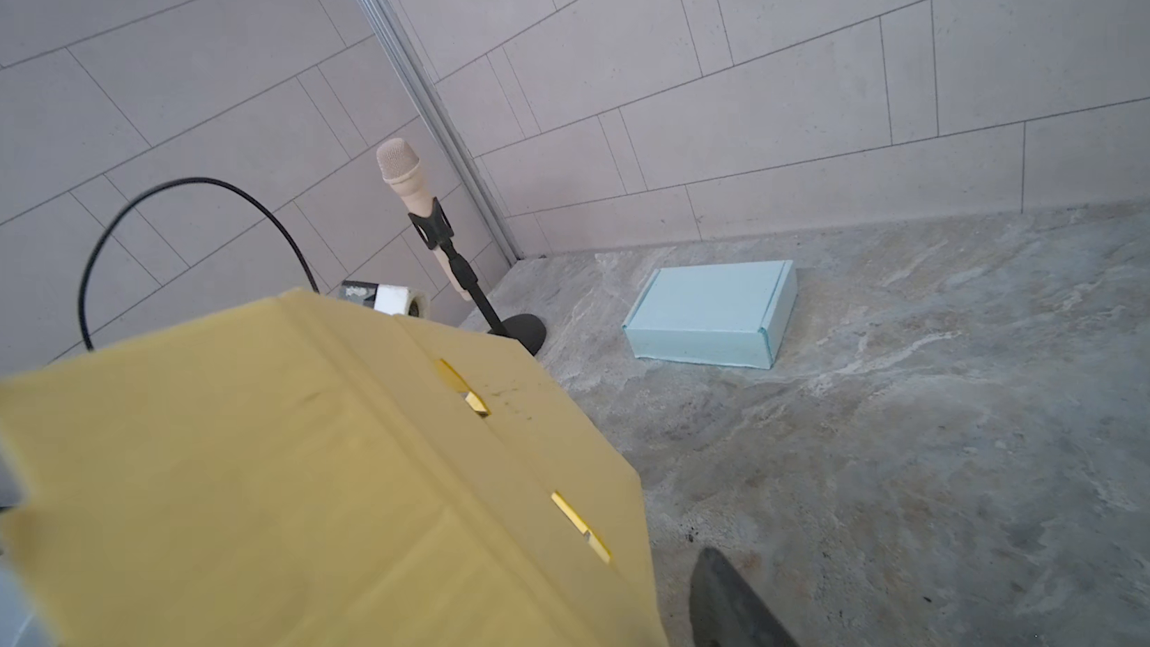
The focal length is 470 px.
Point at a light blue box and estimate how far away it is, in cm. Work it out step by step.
Pixel: (708, 314)
Endpoints: (705, 363), (713, 265)
Apparent size = sqrt((713 - 705)^2 + (363 - 265)^2) = 98 px
Actual size ≈ 10.7 cm
Depth = focal length * actual size / apparent size = 470 * 10.7 / 98 = 51.3 cm
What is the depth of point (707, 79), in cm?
56.3
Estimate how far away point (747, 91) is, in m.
0.55
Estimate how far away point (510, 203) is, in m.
0.90
